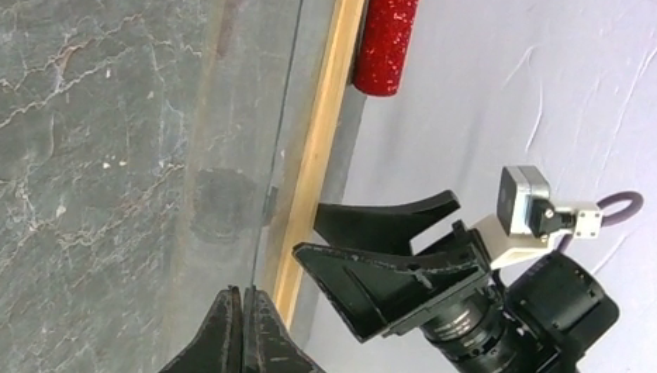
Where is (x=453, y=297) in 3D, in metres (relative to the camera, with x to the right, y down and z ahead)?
(0.082, 0.075, 0.418)

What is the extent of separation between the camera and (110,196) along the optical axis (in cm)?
22.0

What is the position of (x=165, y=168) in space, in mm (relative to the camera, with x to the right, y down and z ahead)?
(-71, -8, 256)

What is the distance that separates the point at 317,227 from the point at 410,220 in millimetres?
73

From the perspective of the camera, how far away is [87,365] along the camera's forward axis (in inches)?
9.14

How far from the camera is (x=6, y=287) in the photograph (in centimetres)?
17.4

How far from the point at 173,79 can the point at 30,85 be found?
84mm

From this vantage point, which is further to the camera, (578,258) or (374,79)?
(578,258)

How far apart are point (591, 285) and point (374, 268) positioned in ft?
0.590

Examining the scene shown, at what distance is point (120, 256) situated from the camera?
0.237 metres

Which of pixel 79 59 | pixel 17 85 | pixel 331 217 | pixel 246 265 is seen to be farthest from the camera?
pixel 331 217

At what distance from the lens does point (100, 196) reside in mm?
213

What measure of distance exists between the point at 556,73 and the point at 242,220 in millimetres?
391

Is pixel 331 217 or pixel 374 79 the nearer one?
pixel 331 217

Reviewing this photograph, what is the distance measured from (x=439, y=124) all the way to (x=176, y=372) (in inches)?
23.37

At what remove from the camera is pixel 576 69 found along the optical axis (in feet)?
2.027

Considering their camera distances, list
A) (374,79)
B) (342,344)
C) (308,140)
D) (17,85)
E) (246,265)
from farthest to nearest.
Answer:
(342,344) → (374,79) → (308,140) → (246,265) → (17,85)

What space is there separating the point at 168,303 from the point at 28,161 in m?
0.138

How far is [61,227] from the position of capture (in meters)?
0.195

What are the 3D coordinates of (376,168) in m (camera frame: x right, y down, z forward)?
(0.050, -0.019, 0.687)

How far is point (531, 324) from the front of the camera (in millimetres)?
470

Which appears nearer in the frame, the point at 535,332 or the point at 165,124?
the point at 165,124

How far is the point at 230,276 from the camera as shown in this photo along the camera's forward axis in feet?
1.218
